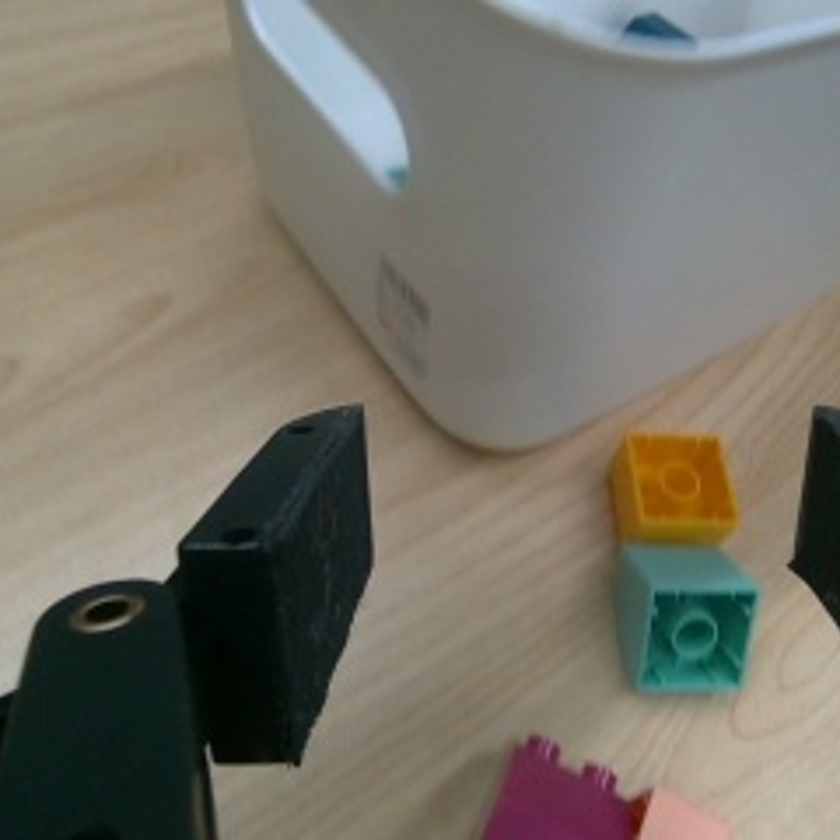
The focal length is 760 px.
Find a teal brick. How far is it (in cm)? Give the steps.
Pixel: (684, 589)
Endpoints: (687, 547), (687, 691)
Size in the image = 691 - 547 = 144 px
Real size ≈ 4.0 cm
Depth = focal length × real size / size in the image = 760 × 4.0 / 144 = 21.1 cm
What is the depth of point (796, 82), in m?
0.146
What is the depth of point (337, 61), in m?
0.285
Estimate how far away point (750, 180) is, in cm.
17.3
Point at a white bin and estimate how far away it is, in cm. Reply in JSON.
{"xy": [568, 197], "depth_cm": 14.9}
